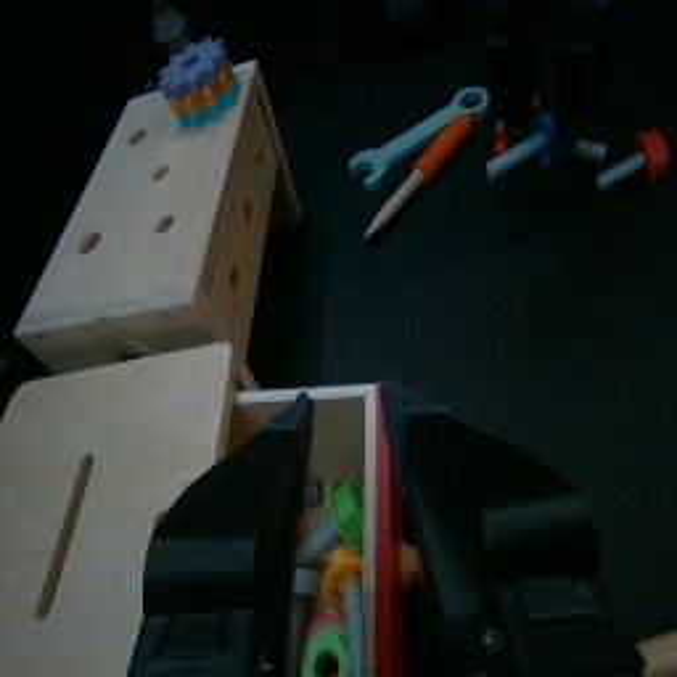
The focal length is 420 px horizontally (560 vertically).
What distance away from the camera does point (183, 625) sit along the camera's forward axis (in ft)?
0.225

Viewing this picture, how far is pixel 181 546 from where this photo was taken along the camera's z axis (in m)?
0.070

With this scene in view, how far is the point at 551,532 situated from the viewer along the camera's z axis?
71mm

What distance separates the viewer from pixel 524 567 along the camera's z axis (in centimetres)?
7.1
